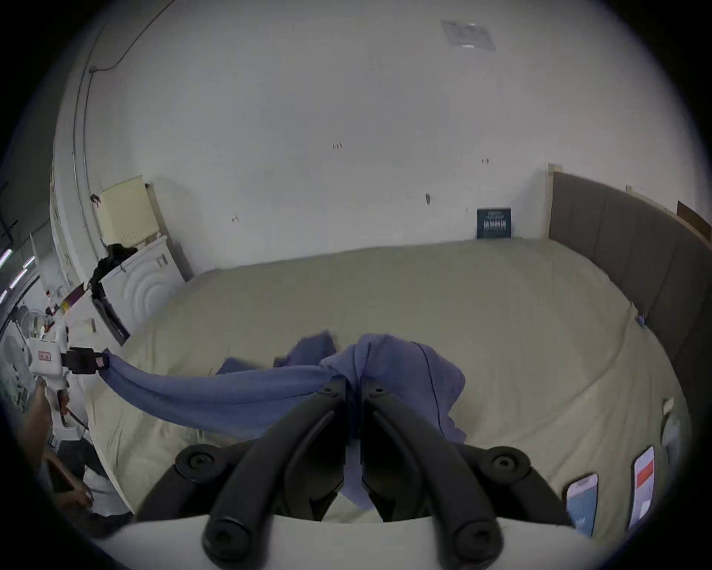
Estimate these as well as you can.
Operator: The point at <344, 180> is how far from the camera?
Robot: Approx. 85.5 cm
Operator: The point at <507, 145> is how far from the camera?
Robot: Approx. 63.5 cm
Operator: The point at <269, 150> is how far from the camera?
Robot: Approx. 80.7 cm
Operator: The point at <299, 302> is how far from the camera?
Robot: Approx. 61.5 cm
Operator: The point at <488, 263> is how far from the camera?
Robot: Approx. 58.7 cm
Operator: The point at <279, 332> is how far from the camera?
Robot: Approx. 50.7 cm
